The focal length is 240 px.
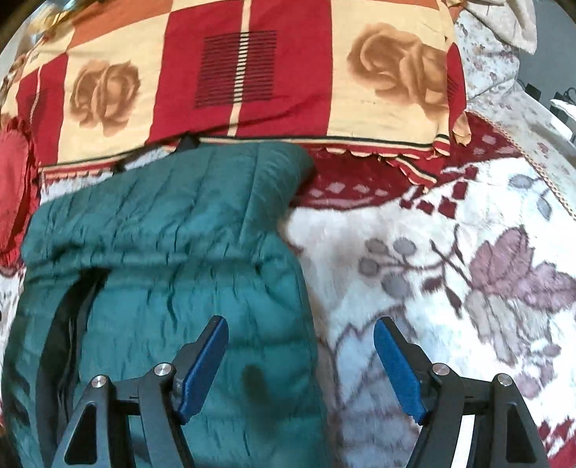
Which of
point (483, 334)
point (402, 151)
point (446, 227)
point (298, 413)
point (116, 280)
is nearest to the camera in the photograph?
point (298, 413)

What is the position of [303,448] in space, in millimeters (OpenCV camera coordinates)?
(7, 113, 91)

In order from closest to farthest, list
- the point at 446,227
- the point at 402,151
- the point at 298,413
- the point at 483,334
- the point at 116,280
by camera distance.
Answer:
the point at 298,413 < the point at 483,334 < the point at 116,280 < the point at 446,227 < the point at 402,151

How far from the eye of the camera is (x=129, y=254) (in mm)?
186

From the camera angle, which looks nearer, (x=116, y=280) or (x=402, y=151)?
(x=116, y=280)

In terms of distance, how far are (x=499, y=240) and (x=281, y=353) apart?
9.59 inches

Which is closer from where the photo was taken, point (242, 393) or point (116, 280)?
point (242, 393)

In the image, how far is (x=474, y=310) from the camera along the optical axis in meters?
0.17

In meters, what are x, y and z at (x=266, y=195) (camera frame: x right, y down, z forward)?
(-0.019, -0.034, 0.211)

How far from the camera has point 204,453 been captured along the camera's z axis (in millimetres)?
90

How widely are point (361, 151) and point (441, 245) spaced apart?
0.17 metres

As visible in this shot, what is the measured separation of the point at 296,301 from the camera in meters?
0.15

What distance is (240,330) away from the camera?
0.472 ft

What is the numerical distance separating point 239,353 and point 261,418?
0.04 meters

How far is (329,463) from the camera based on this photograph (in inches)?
3.34

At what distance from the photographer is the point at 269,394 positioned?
4.50 inches

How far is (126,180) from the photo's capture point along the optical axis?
240 mm

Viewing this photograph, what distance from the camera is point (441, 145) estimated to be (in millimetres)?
258

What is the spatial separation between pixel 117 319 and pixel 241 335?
0.11m

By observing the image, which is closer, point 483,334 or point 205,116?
point 483,334

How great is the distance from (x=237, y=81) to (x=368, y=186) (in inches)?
9.72

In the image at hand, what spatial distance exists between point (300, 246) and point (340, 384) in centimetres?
12.8

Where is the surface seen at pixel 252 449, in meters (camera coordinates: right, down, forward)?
(-0.021, 0.117, 0.092)
